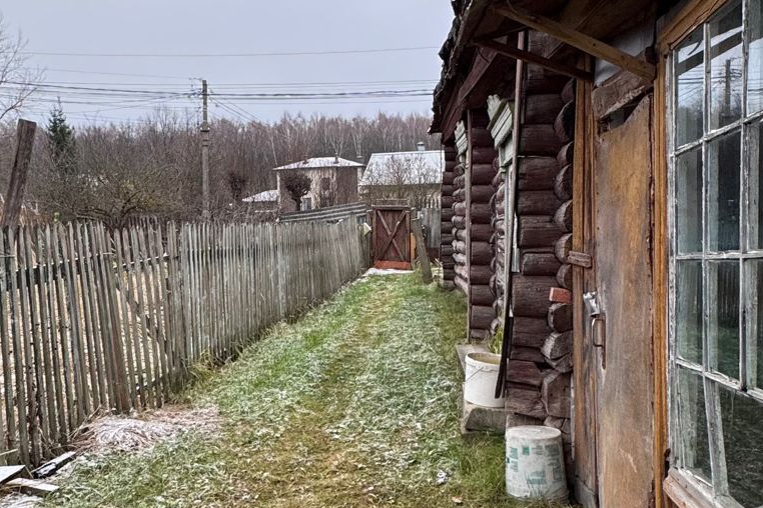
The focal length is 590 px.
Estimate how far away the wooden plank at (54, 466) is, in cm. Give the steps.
Edges: (33, 477), (76, 452)
Physical size ≈ 32.9 cm
Size in the image = √((76 − 33)² + (477 − 452)²) = 50 px
Distance from the camera = focal length × physical size ÷ size in the image = 590 × 32.9 ÷ 50 = 388.2 cm
